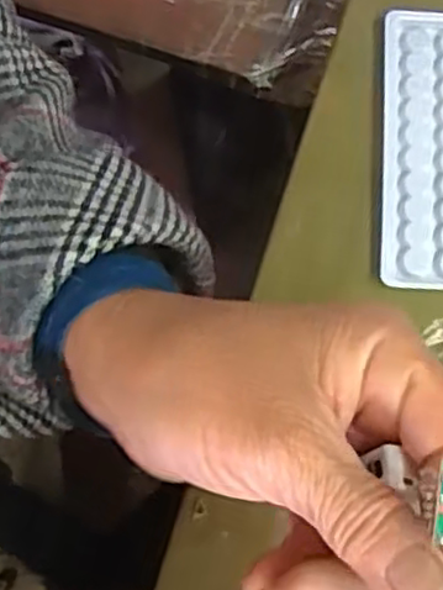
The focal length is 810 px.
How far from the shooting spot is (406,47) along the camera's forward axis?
14.40 inches

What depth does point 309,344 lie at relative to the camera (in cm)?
22.3

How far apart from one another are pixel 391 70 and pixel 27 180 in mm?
183

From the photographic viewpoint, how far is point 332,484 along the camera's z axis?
0.682ft

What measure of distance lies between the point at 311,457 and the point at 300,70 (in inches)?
10.23

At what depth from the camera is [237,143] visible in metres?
0.61

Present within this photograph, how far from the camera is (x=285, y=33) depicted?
0.42 meters

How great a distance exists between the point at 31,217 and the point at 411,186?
17.2 cm

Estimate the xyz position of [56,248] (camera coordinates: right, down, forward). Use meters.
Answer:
(-0.052, -0.015, 0.258)

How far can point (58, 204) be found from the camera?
26.5 centimetres

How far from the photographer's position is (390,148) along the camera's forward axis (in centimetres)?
35.6

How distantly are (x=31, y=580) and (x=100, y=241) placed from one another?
234 mm

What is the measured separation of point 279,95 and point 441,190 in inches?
4.57

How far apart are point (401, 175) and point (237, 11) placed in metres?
0.14

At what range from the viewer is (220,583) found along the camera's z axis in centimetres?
32.7

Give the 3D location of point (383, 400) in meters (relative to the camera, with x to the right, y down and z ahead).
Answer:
(0.044, 0.029, 0.221)

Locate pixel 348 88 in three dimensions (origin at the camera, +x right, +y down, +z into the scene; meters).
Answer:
(0.058, -0.094, 0.360)

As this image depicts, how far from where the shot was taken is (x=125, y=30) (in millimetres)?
422
